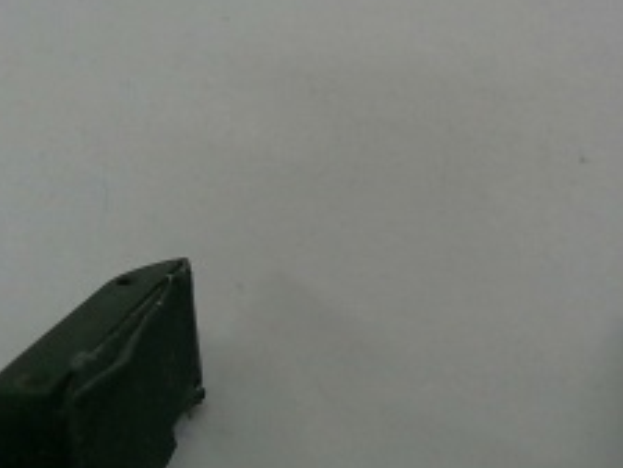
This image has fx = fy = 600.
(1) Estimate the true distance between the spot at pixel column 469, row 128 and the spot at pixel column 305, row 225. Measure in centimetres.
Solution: 4.1
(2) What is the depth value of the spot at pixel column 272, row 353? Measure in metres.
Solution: 0.108
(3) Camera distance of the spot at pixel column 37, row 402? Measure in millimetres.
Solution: 64
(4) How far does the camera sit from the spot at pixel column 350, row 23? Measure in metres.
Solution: 0.146
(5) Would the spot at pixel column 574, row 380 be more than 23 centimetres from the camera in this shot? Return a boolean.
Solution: false
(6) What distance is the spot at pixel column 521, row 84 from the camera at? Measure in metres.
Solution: 0.131
